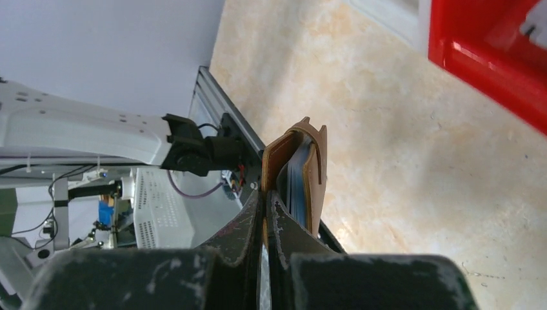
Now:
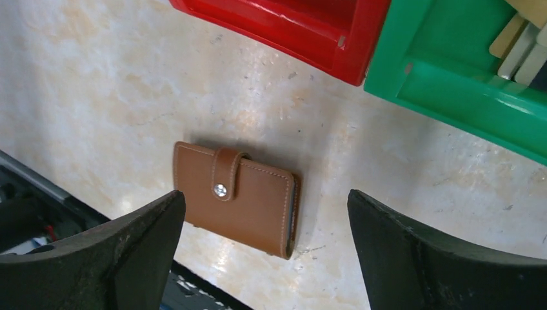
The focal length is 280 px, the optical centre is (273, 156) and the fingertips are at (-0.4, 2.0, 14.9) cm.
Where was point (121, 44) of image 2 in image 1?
[369, 45]
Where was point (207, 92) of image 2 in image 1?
[435, 98]
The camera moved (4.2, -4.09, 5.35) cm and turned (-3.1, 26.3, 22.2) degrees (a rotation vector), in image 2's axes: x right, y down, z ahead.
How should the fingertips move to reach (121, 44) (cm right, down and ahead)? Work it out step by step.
Match in image 1: (369, 45)
Lens distortion: small
Without the rotation = (369, 45) rotated by (3.1, -26.3, -22.2) degrees = (188, 25)
Shift in x = 188 − 121 = 67 px
Pixels from centre = 188 − 273 = -85 px
Depth = (focal length × move right − pixels from centre × move ahead) ÷ shift = (280 × 4.2 − (-85) × 5.35) ÷ 67 = (1176 − (-454.75)) ÷ 67 = 1630.75 ÷ 67 = 24.3 cm
Right of the camera ≈ -13.4 cm
Down from the camera ≈ -9.9 cm
From the fingertips = (right, down, depth) − fingertips = (-13.4, -9.9, 24.3) − (-0.4, 2.0, 14.9) = (-13.0, -11.9, 9.4) cm
Between the fingers? no
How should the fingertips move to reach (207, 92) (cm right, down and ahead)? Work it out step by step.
Match in image 1: (435, 98)
Lens distortion: small
Without the rotation = (435, 98) rotated by (3.1, -26.3, -22.2) degrees = (264, 62)
Shift in x = 264 − 207 = 57 px
Pixels from centre = 264 − 273 = -9 px
Depth = (focal length × move right − pixels from centre × move ahead) ÷ shift = (280 × 4.2 − (-9) × 5.35) ÷ 57 = (1176 − (-48.15)) ÷ 57 = 1224.15 ÷ 57 = 21.5 cm
Right of the camera = (x − centre x) × depth ÷ focal length = (207 − 273) × 21.5 ÷ 280 = -5.1 cm
Down from the camera = (y − centre y) × depth ÷ focal length = (92 − 156) × 21.5 ÷ 280 = -4.9 cm
From the fingertips = (right, down, depth) − fingertips = (-5.1, -4.9, 21.5) − (-0.4, 2.0, 14.9) = (-4.7, -6.9, 6.6) cm
Between the fingers? no
